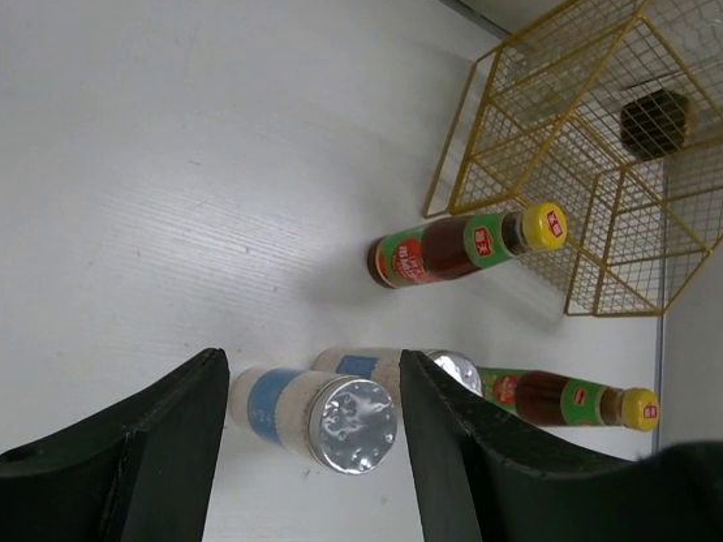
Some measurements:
Measured left/right from the fingertips, the silver lid at (353,414) sits 1.8 centimeters to the right.
In the pointing direction, the distance still to close between the jaws and the silver lid at (353,414) is 5.8 centimeters.
